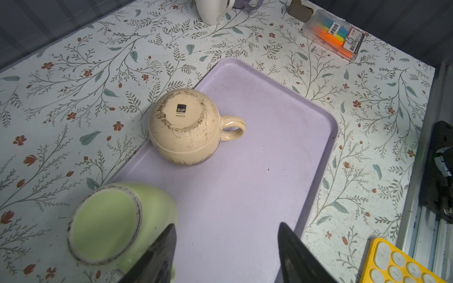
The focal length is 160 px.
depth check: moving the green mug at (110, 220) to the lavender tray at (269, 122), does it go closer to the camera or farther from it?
Farther
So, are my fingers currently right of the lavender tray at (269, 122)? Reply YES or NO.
NO
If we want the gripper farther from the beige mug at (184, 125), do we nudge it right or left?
Right
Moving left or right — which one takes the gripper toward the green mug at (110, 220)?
Left
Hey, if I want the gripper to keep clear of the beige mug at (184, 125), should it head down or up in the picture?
Down
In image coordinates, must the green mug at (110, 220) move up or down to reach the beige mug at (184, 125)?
Up
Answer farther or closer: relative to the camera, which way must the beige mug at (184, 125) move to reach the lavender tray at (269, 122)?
Farther
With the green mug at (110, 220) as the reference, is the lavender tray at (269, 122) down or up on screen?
Up
